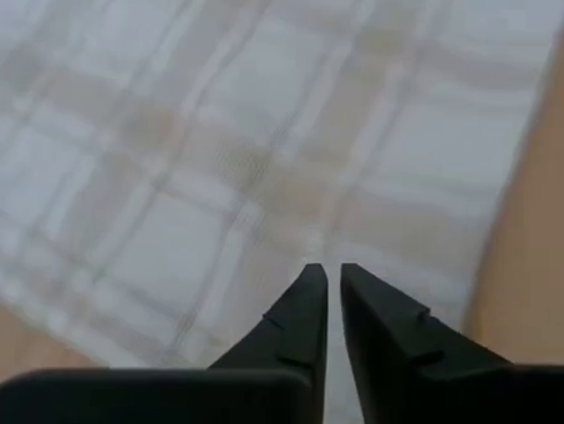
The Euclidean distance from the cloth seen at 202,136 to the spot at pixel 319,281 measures 10.0 centimeters.
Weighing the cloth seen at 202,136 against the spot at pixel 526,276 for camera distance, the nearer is the spot at pixel 526,276.
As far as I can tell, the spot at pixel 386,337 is 6.6 centimeters from the camera.
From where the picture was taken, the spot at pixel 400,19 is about 18.0 centimeters away.
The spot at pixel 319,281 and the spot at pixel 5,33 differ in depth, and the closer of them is the spot at pixel 319,281.
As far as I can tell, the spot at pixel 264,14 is 18.8 centimeters from the camera.
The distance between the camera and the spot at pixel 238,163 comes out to 16.3 centimeters.
